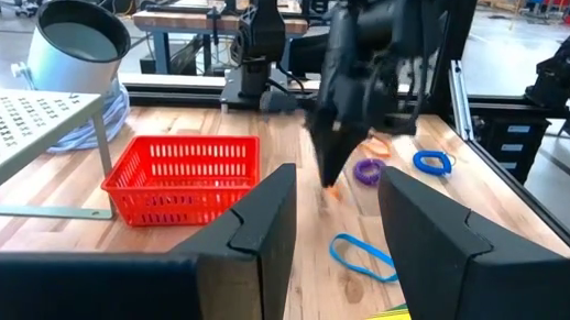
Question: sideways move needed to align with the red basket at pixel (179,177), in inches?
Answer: left by 6.8

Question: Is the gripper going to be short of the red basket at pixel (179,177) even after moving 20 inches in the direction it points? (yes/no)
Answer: no

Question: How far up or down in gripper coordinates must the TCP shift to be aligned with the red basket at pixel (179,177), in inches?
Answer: down by 6.4

